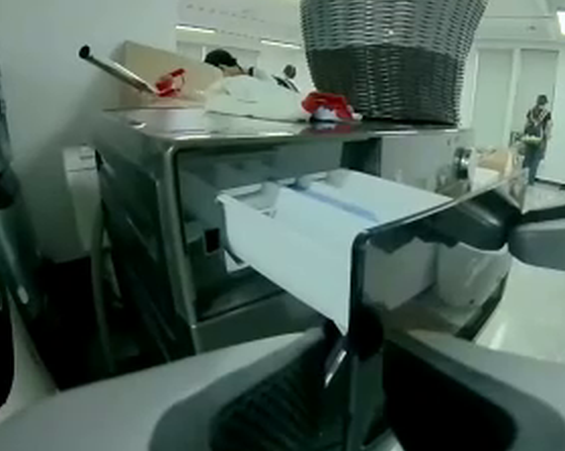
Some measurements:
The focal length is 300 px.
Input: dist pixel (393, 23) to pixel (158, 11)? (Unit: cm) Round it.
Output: approx. 145 cm
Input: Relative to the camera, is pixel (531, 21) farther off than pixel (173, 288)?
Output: yes
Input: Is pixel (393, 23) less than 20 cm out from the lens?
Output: no
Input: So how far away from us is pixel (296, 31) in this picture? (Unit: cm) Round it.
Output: approx. 539 cm
